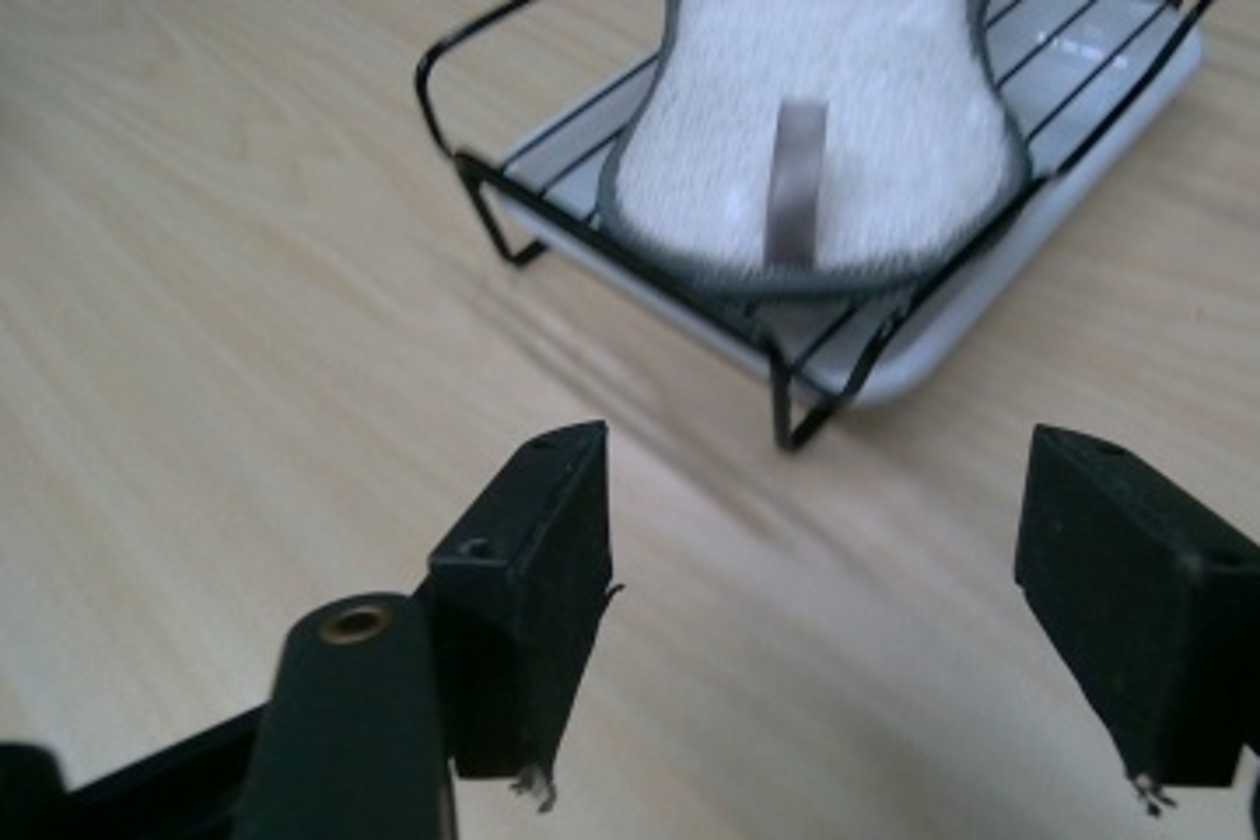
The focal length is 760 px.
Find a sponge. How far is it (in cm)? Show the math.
Location: (880, 61)
Opposite edges: (617, 148), (1023, 148)
Size in pixels = 1023 − 617 = 406 px
Physical size ≈ 9.3 cm
Depth = focal length × physical size ÷ size in pixels = 760 × 9.3 ÷ 406 = 17.4 cm
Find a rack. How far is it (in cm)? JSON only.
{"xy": [1093, 61], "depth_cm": 24.0}
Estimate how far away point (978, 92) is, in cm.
17.7
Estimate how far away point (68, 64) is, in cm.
31.5
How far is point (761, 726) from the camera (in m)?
0.151
